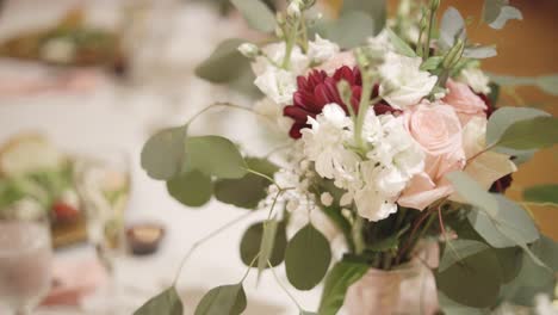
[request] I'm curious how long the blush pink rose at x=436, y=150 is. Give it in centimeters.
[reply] around 7.5 cm
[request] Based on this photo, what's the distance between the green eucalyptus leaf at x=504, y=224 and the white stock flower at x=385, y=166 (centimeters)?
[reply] around 10.0 cm
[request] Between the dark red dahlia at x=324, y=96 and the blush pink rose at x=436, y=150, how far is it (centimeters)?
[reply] around 8.8 cm
